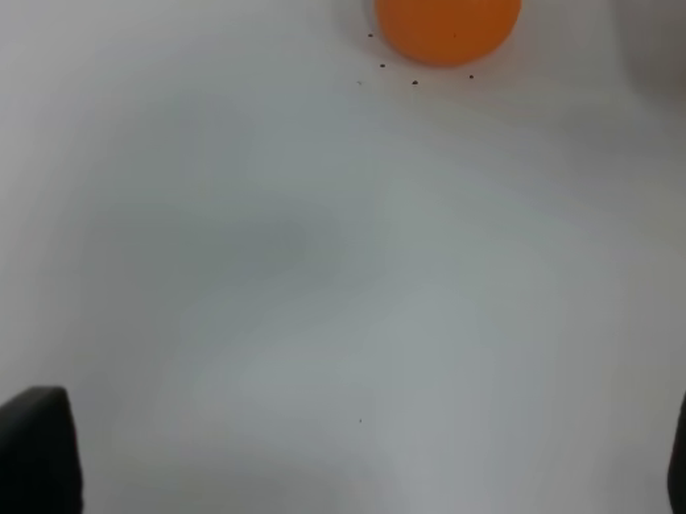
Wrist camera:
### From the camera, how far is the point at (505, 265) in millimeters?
389 millimeters

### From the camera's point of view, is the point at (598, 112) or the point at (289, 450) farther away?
The point at (598, 112)

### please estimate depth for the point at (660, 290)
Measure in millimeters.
376 millimeters

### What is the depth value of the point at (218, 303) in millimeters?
386 millimeters

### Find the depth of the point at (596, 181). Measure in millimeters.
414 millimeters

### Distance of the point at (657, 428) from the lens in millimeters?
340 millimeters

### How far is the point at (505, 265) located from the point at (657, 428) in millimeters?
99 millimeters

